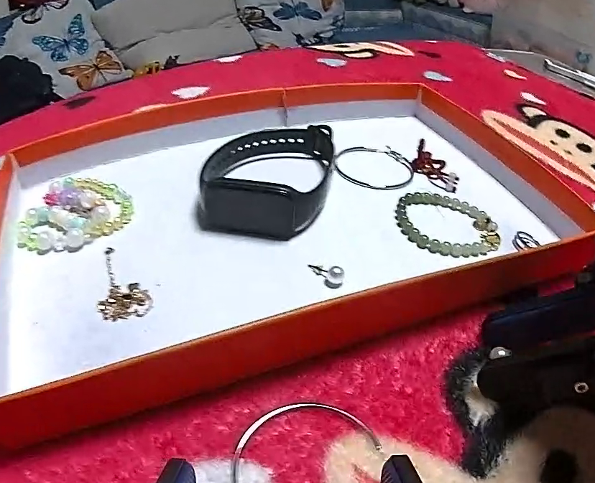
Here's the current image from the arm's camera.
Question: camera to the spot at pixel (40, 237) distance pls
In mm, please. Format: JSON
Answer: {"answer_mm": 204}

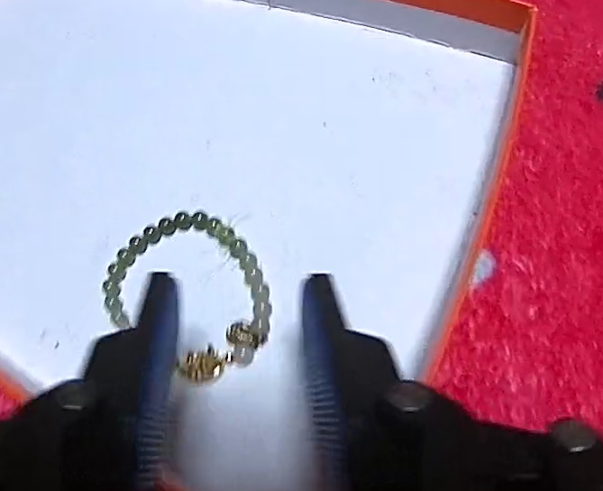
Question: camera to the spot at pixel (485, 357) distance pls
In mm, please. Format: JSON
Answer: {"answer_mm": 157}

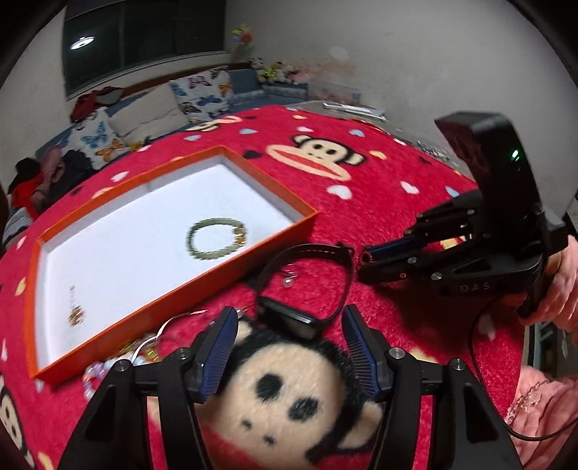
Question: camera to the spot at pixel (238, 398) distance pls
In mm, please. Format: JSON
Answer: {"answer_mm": 116}

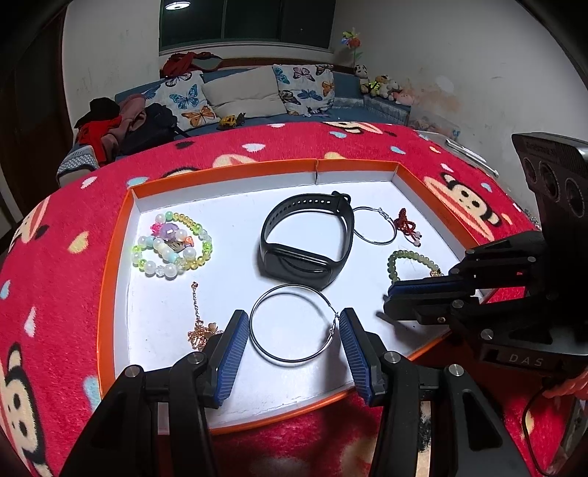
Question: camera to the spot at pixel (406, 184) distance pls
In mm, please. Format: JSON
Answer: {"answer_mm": 241}

